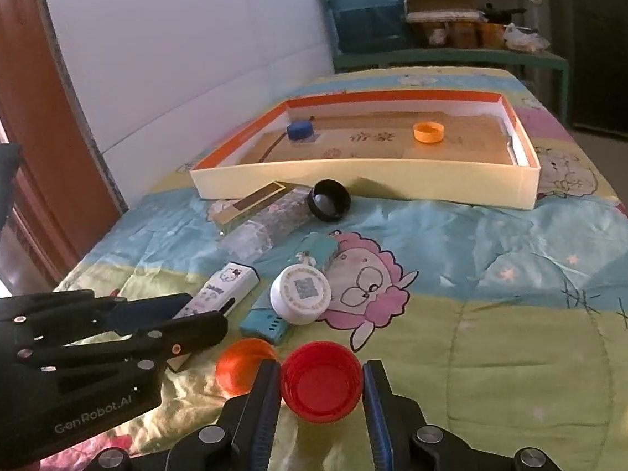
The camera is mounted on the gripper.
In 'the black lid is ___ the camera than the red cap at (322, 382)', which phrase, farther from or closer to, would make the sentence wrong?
closer to
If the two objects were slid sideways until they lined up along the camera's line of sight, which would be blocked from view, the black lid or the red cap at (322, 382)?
the black lid
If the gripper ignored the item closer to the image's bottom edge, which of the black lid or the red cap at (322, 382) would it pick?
the black lid
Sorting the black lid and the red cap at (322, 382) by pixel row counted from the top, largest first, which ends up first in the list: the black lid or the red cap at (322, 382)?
the red cap
